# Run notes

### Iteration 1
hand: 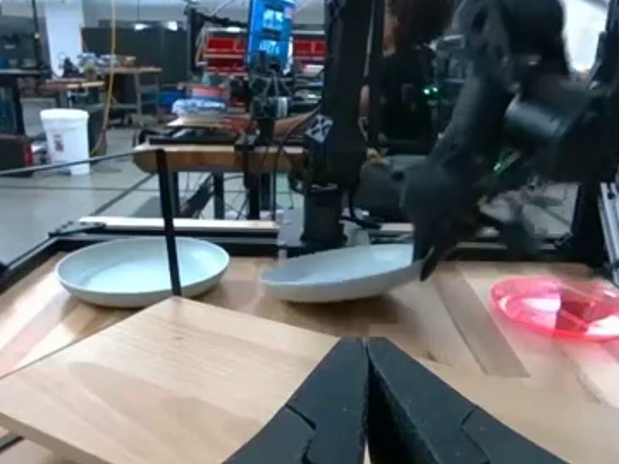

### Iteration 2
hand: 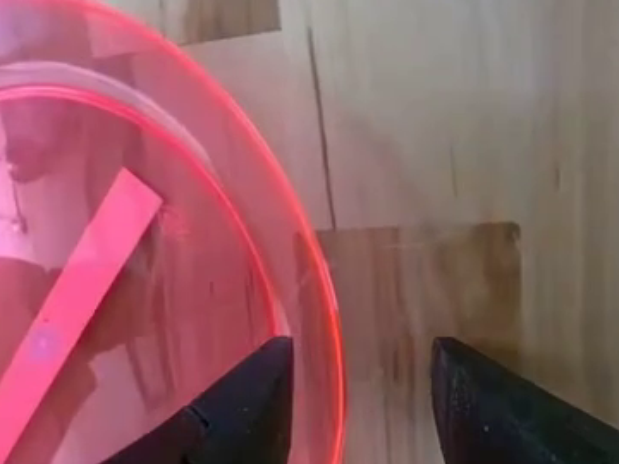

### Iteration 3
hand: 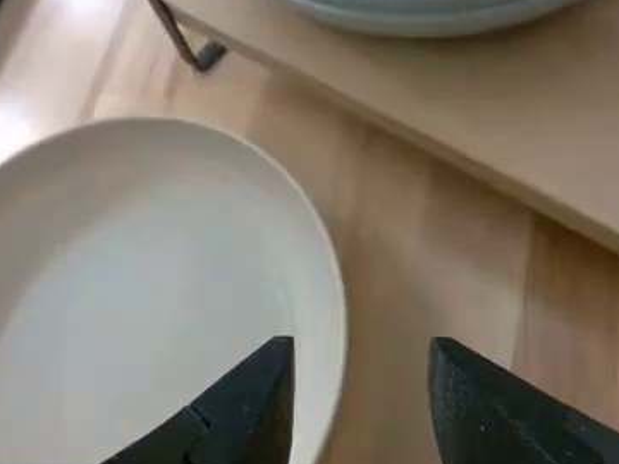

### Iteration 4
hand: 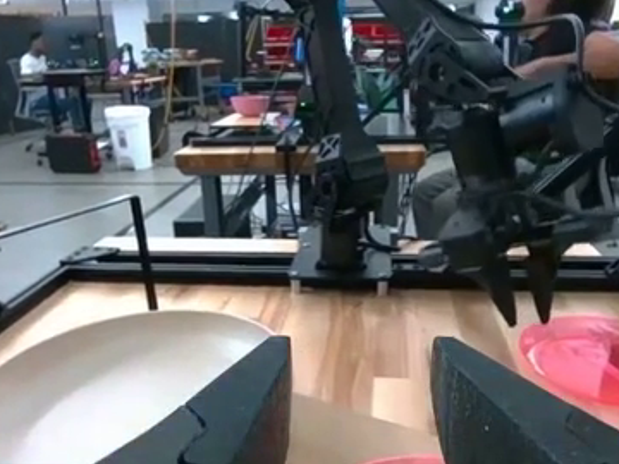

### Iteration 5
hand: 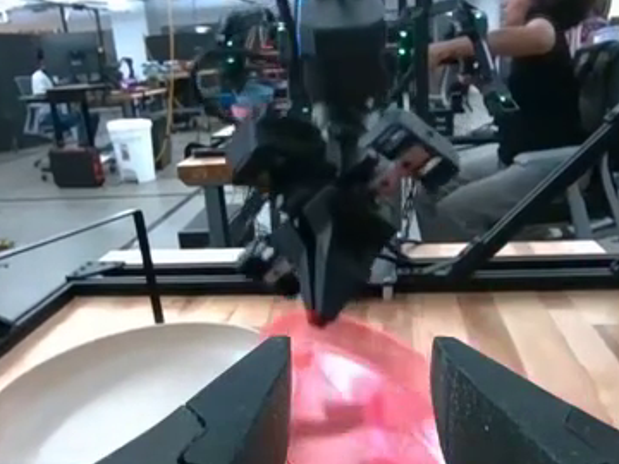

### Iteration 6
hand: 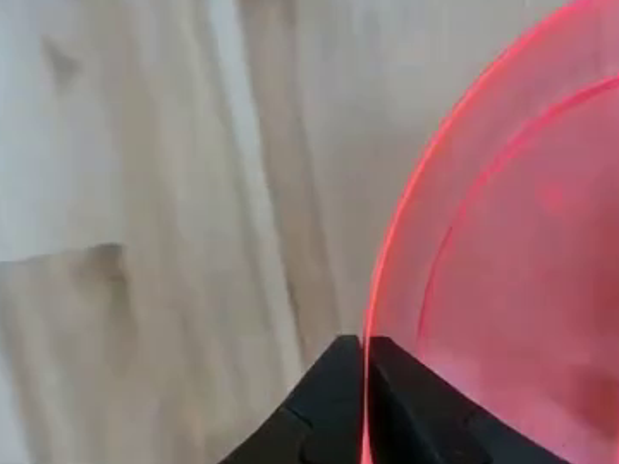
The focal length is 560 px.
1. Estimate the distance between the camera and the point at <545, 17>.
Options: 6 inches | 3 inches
6 inches
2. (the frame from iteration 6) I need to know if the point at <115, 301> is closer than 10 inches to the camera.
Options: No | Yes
Yes
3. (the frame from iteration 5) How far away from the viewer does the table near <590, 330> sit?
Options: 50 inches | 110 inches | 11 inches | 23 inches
23 inches
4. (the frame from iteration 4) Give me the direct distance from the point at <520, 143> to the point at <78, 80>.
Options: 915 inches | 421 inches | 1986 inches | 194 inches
194 inches
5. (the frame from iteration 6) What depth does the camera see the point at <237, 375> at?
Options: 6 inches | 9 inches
6 inches
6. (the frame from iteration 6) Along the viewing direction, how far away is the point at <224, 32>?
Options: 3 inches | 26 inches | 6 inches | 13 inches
6 inches
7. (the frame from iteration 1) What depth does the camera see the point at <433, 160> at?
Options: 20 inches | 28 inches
20 inches
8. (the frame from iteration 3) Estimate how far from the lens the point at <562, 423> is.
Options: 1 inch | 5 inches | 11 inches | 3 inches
3 inches
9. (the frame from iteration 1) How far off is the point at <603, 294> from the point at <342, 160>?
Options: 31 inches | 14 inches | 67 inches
14 inches
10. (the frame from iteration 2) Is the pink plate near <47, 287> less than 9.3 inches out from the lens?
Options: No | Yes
Yes
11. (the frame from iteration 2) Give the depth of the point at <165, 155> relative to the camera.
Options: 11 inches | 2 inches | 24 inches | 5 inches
5 inches
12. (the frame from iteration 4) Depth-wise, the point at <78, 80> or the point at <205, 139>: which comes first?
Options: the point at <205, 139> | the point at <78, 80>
the point at <205, 139>
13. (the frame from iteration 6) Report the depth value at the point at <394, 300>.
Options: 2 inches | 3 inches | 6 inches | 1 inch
6 inches
